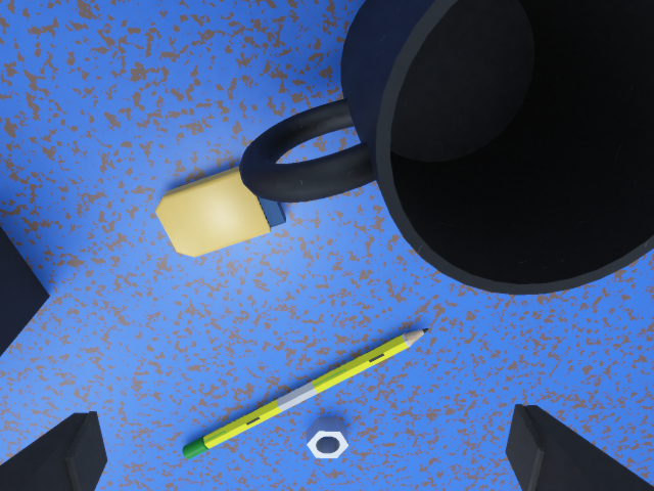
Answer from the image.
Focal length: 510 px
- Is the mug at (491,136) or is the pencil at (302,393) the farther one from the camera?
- Between the pencil at (302,393) and the mug at (491,136), the one that lies farther from the camera is the pencil.
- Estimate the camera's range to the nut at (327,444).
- The depth at the nut at (327,444) is 279 millimeters.
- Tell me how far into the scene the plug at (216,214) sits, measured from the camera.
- The range from the camera to the plug at (216,214) is 212 millimeters.
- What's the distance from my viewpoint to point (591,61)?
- From where the picture was taken, point (591,61) is about 156 millimeters away.
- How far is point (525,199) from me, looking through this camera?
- The distance from the camera to point (525,199) comes out to 162 millimeters.
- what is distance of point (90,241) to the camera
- The distance from the camera to point (90,241) is 225 millimeters.
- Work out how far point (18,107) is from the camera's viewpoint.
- In this image, the depth of point (18,107) is roughly 199 millimeters.
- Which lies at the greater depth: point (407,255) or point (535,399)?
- Between point (407,255) and point (535,399), the greater distance from the camera belongs to point (535,399).
